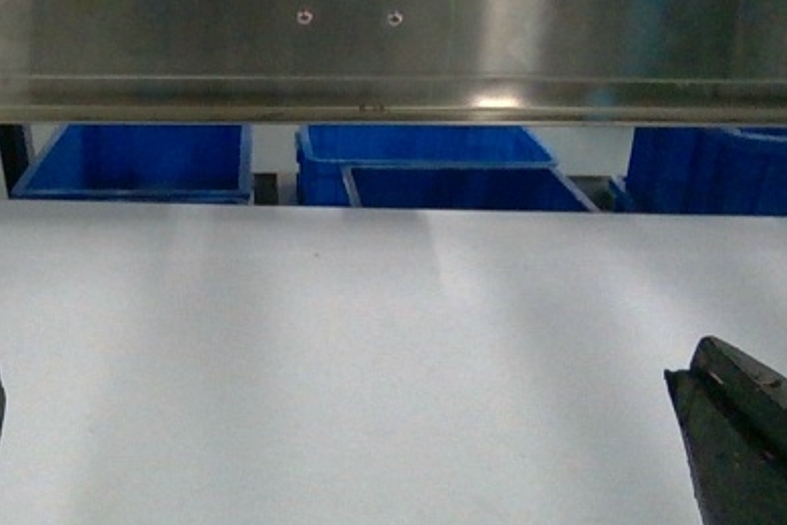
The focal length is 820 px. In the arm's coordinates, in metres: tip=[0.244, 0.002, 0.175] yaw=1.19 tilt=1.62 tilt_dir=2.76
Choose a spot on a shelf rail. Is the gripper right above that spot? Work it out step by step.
Shelf rail: at (214, 37)
Going straight down, the gripper lands: below the image
Gap right in the image ≈ -0.045 m
Gap up in the image ≈ 0.426 m
Image right, in the arm's axes = (cos(yaw), sin(yaw)) = (cos(1.19), sin(1.19)) = (0.372, 0.928)
Image up, in the arm's axes = (-sin(yaw), cos(yaw)) = (-0.928, 0.372)
Move = gap right × image right + gap up × image up = -0.045 × (0.372, 0.928) + 0.426 × (-0.928, 0.372) = (-0.412, 0.117) m
Target = tip + move = (0.244, 0.002) + (-0.412, 0.117) = (-0.168, 0.119) m
Distance to move = √((-0.412)² + 0.117²) = 0.428 m
Lined up (within 0.02 m)? 0.428 ≥ 0.02, so no
